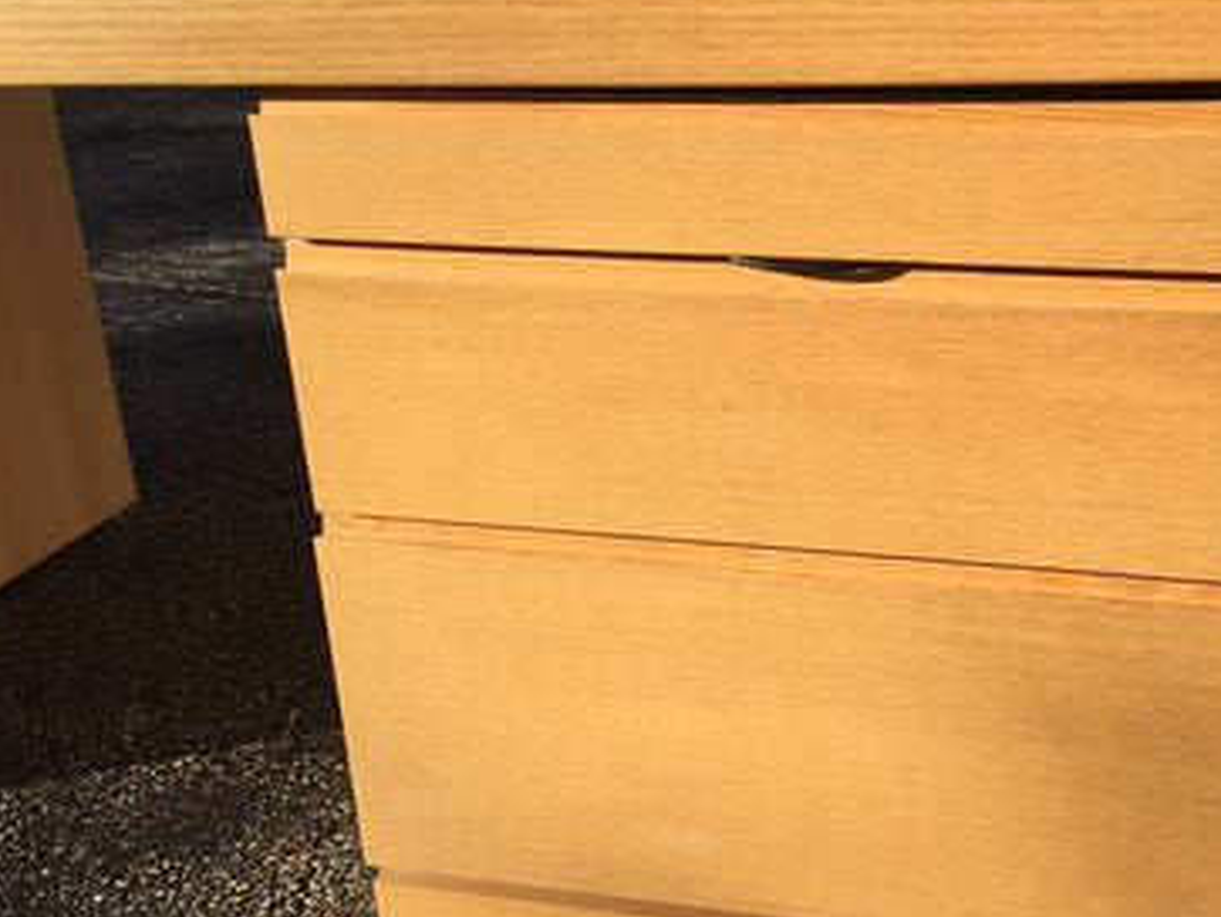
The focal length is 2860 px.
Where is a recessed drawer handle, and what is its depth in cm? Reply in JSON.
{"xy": [824, 268], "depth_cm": 148.8}
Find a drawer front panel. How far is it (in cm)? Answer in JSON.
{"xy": [983, 183], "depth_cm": 143.4}
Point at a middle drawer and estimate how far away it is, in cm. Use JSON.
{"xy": [959, 416], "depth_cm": 148.8}
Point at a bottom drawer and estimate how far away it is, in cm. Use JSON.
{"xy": [959, 756], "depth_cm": 157.4}
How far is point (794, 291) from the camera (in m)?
1.488
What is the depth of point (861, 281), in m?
1.484
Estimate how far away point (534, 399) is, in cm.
155.1
